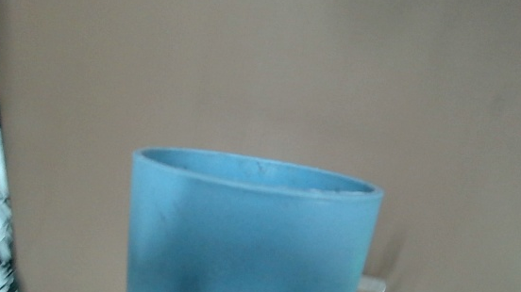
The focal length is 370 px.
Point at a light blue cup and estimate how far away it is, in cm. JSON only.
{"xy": [250, 246], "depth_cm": 8.1}
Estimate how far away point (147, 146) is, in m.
0.536
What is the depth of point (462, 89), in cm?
44.5
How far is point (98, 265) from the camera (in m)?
0.638
